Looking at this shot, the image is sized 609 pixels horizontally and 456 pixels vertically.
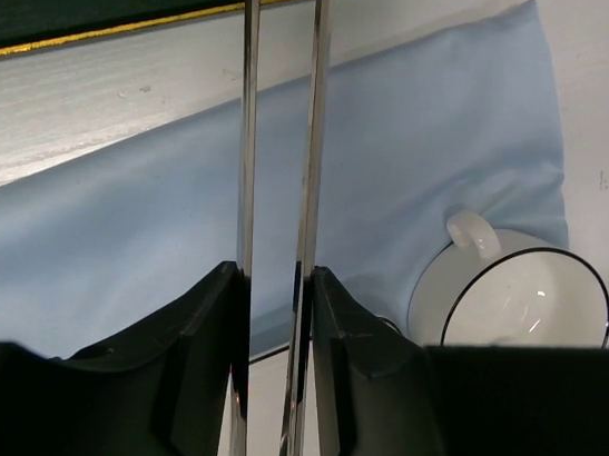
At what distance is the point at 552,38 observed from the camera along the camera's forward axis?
26.3 centimetres

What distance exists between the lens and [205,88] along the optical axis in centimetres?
23.0

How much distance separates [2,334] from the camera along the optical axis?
0.235 meters

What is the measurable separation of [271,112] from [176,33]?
0.063 m

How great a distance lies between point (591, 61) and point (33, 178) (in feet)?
1.081

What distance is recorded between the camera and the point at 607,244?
308mm

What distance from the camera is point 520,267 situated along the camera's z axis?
0.267m

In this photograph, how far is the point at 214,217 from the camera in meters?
0.241

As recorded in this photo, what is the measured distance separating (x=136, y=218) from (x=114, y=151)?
0.037 meters

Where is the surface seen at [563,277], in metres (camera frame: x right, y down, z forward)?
(0.152, 0.029, 0.260)

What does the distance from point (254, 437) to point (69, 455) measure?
0.815ft

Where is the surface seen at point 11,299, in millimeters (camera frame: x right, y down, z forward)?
(-159, 39, 231)

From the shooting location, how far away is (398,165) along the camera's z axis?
9.81 inches

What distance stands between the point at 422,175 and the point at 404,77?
55 millimetres

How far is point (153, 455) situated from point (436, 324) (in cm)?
19.9

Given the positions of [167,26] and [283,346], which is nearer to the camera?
[167,26]

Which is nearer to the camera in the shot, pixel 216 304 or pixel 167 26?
pixel 216 304

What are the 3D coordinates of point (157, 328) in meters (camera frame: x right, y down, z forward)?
(-0.030, 0.020, 0.088)

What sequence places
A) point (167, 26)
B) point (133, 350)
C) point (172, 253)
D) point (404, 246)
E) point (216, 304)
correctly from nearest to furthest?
1. point (133, 350)
2. point (216, 304)
3. point (167, 26)
4. point (172, 253)
5. point (404, 246)

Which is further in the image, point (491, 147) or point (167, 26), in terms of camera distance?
point (491, 147)

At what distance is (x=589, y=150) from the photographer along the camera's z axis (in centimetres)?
28.7

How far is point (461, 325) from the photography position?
0.280 metres

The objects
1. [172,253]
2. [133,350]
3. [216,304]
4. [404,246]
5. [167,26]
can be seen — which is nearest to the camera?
[133,350]
